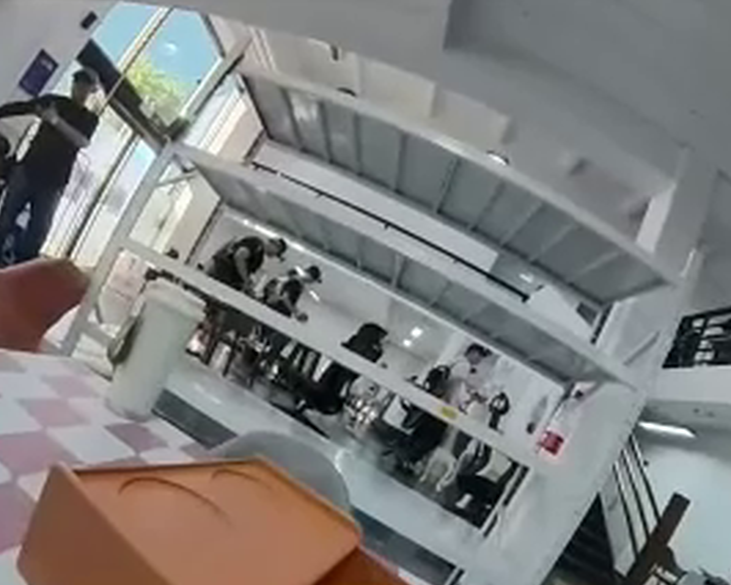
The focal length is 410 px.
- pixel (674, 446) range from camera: 5448 mm
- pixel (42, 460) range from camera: 286 mm
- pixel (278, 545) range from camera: 250 mm
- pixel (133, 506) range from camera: 199 mm
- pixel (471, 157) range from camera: 1515 mm
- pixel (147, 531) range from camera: 183 mm
